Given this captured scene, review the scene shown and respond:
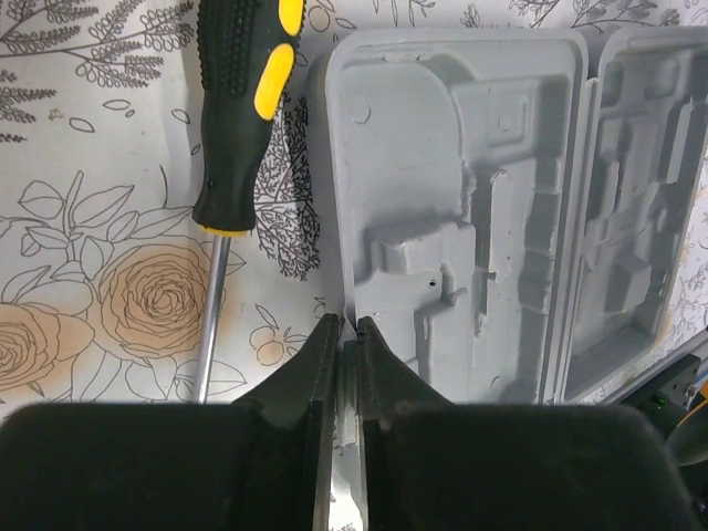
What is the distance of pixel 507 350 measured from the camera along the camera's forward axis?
225mm

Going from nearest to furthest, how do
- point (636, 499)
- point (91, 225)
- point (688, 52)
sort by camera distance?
point (636, 499), point (91, 225), point (688, 52)

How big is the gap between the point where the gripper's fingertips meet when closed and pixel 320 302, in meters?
0.019

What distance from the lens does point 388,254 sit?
15.4 centimetres

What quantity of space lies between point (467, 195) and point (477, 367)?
0.290ft

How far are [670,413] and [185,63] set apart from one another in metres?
0.438

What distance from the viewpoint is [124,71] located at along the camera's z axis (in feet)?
0.362

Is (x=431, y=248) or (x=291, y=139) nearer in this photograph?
(x=291, y=139)

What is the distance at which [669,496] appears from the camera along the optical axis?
0.030 meters

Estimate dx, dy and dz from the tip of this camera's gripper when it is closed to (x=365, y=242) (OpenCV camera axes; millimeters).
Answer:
(7, -29, 5)

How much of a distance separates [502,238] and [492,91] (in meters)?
0.061

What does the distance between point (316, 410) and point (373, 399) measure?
0.039 feet

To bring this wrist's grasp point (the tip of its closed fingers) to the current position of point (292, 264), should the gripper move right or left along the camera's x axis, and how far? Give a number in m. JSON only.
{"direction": "left", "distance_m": 0.019}

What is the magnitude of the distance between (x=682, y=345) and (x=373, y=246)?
401 mm

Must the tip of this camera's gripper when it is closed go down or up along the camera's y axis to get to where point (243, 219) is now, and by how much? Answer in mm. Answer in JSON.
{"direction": "up", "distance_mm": 33}

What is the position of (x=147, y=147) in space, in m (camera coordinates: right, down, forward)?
(-0.058, -0.034, 0.118)

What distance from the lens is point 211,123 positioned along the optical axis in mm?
112

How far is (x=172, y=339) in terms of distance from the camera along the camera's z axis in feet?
0.453

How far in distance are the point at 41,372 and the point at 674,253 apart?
0.338 metres

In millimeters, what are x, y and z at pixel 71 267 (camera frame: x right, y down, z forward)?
(-78, -1, 117)

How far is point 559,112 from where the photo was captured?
178mm

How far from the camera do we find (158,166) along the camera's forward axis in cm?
12.1

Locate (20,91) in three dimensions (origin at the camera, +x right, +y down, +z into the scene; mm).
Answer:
(-80, -43, 101)

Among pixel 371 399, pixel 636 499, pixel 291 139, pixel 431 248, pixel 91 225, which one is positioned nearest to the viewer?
pixel 636 499

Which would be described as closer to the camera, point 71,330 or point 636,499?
point 636,499

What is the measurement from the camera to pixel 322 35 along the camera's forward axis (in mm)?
130

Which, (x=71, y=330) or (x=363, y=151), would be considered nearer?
(x=71, y=330)
